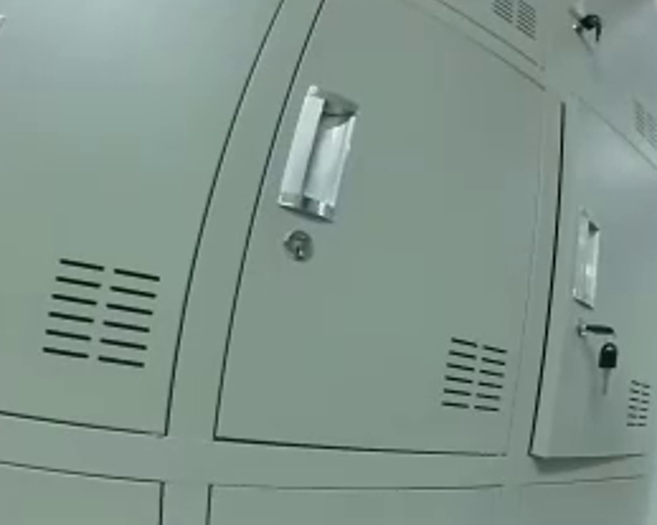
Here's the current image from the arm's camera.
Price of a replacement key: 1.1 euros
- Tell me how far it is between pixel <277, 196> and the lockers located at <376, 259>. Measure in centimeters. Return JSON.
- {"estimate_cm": 8.8}
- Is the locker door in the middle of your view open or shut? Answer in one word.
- Shut
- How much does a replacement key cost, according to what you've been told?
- A replacement key costs 1.1 euros.
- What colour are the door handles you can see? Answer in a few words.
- Shiny silver
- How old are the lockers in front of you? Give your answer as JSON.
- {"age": null, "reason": "cannot tell from the photo"}
